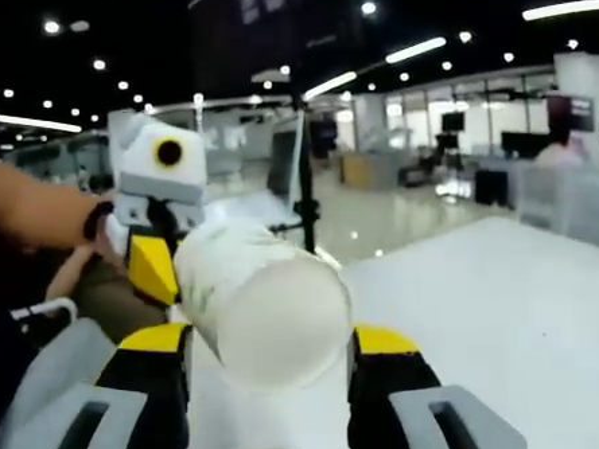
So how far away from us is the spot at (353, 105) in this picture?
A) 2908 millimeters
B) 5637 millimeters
B
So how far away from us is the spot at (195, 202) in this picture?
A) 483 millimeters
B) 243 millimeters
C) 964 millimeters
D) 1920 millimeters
B
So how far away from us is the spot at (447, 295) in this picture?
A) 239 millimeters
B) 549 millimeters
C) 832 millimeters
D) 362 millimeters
B
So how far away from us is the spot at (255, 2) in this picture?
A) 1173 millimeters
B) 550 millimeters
B
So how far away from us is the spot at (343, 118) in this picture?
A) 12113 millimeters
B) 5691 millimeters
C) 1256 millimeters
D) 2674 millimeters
B
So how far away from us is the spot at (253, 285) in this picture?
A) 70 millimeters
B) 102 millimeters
B
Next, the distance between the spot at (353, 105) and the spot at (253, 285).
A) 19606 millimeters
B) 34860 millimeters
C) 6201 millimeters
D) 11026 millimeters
C
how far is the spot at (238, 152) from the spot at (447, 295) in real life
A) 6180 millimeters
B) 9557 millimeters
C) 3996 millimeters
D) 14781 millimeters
A
